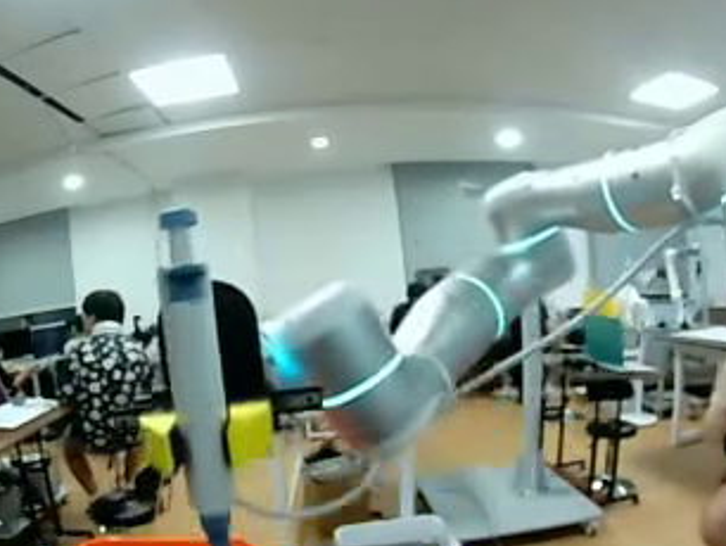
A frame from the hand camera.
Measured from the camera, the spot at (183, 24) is 232 cm away.
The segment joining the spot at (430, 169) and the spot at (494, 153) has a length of 76 cm.
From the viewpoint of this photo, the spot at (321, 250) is 538 cm away.
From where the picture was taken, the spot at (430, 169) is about 565 cm away.
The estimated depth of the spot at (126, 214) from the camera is 517 cm.
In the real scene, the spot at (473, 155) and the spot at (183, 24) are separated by 379 cm, point to point.
